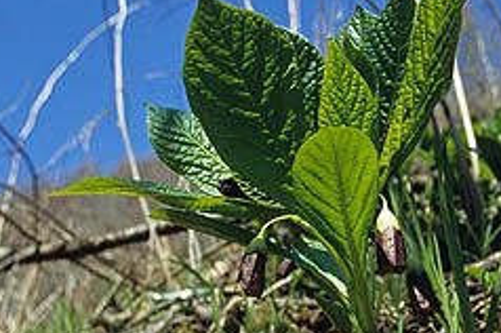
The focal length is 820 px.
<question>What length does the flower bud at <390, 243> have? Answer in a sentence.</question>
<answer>The estimated length of the flower bud at <390, 243> is 0.8 in.</answer>
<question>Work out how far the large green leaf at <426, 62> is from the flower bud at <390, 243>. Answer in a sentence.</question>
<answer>A string stretched from the large green leaf at <426, 62> to the flower bud at <390, 243> would measure 2.2 in.</answer>
